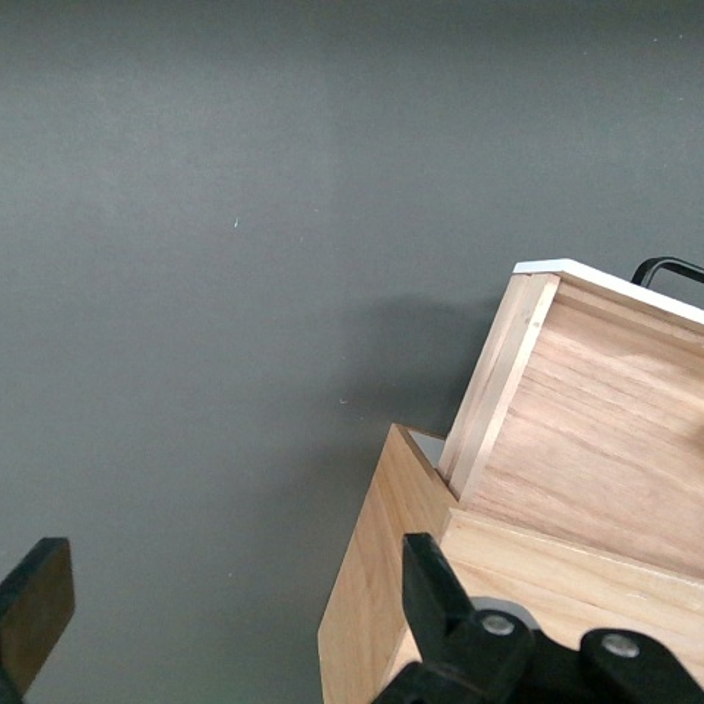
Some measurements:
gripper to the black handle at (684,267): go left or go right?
Pretty sure it's right.
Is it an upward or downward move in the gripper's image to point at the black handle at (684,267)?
Shift up.
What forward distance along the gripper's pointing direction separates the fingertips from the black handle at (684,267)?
It's 0.252m.
